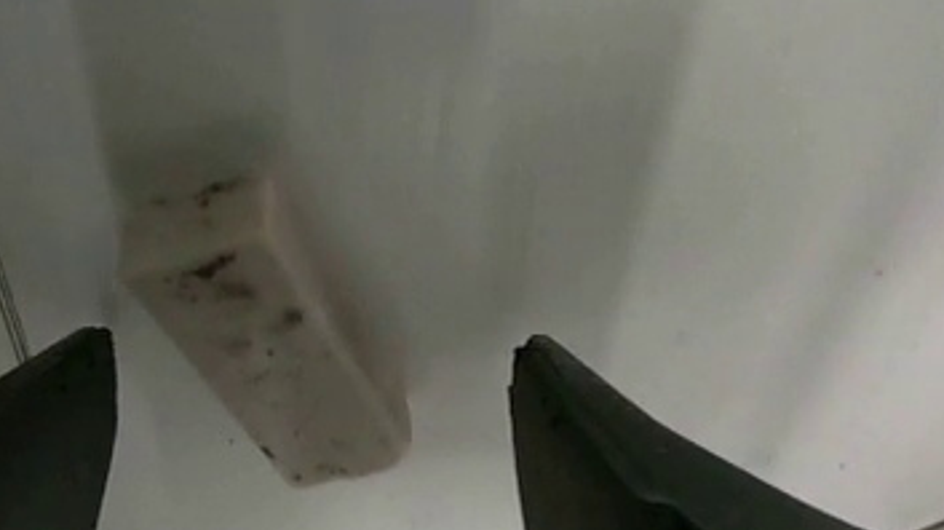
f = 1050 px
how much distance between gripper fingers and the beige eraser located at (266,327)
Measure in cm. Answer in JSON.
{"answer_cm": 1.4}

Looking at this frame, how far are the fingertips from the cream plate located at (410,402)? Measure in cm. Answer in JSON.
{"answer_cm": null}

